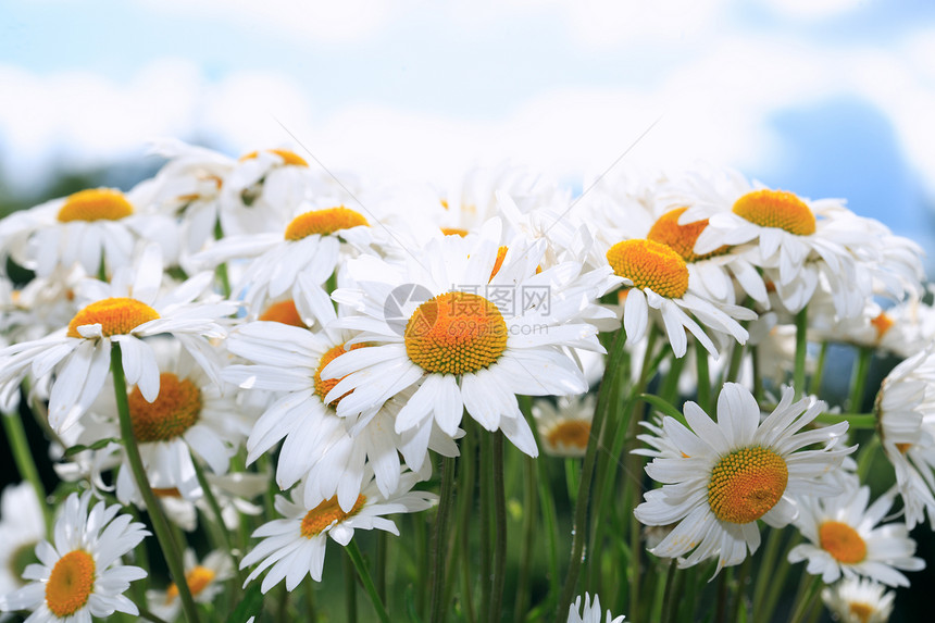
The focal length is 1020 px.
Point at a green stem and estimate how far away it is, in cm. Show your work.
Location: (588, 471)
Edges: (560, 619), (621, 327)
Size in pixels = √((621 - 560)² + (619 - 327)²) = 298 px
Physical size ≈ 8.1 cm
Distance = focal length × physical size / size in pixels = 1020 × 8.1 / 298 = 27.7 cm
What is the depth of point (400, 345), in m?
0.254
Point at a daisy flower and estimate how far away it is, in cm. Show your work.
Location: (465, 334)
Edges: (322, 371), (613, 282)
Size in pixels = √((613 - 322)² + (371 - 282)²) = 304 px
Physical size ≈ 7.4 cm
Distance = focal length × physical size / size in pixels = 1020 × 7.4 / 304 = 24.8 cm
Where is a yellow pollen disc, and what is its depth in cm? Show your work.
Location: (456, 334)
Edges: (404, 339), (506, 328)
Size in pixels = √((506 - 404)² + (339 - 328)²) = 103 px
Physical size ≈ 2.5 cm
Distance = focal length × physical size / size in pixels = 1020 × 2.5 / 103 = 24.8 cm
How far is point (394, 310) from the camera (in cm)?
25.7
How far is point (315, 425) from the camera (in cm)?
26.1
